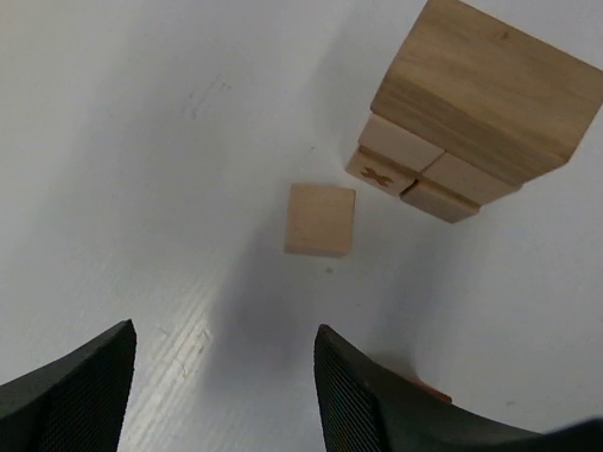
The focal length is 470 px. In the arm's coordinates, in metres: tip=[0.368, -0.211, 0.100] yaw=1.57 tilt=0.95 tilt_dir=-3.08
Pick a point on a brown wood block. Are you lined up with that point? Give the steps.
Brown wood block: pixel (319, 215)
Spot straight below the gripper: (245, 324)
Error right in the image ≈ 0.036 m
Error up in the image ≈ 0.050 m
Image right, in the arm's axes = (cos(yaw), sin(yaw)) = (cos(1.57), sin(1.57)) = (0.001, 1.000)
Image up, in the arm's axes = (-sin(yaw), cos(yaw)) = (-1.000, 0.001)
Move = error right * image right + error up * image up = 0.036 * (0.001, 1.000) + 0.050 * (-1.000, 0.001) = (-0.050, 0.036) m
Goal = tip + move = (0.368, -0.211) + (-0.050, 0.036) = (0.318, -0.175) m
Distance to move = sqrt((-0.050)^2 + 0.036^2) = 0.062 m
Lined up (within 0.02 m)? 0.062 >= 0.02, so no
